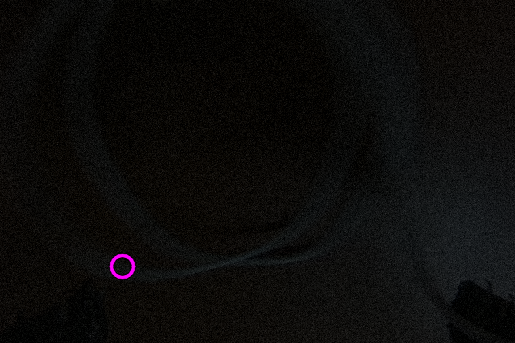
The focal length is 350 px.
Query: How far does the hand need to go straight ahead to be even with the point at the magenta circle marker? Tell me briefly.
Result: Something like 2.1 inches.
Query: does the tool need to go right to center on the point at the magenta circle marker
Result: No
